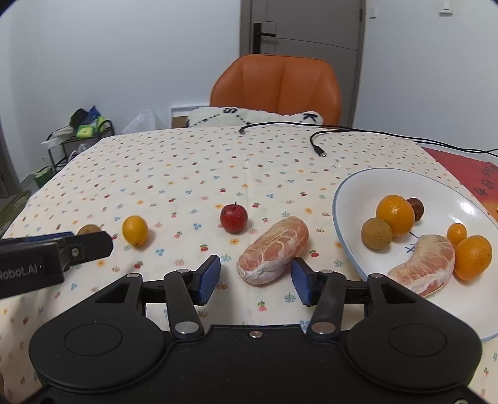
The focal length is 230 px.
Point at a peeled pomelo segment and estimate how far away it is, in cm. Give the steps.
Pixel: (274, 250)
Edges: (260, 236), (287, 267)
Size in pixels = sqrt((287 - 260)**2 + (267 - 236)**2) = 41 px
True size ~ 3.0 cm
Distance = focal length * true size / size in pixels = 230 * 3.0 / 41 = 16.8 cm
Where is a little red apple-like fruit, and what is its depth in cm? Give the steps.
Pixel: (233, 218)
Edges: (233, 203), (233, 233)
Size in pixels = 233 - 203 = 30 px
True size ~ 2.6 cm
Distance = focal length * true size / size in pixels = 230 * 2.6 / 30 = 19.9 cm
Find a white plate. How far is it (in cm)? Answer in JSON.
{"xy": [351, 199], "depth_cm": 19.5}
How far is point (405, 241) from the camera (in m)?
0.186
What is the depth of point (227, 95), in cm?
79.4
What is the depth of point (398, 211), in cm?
17.4
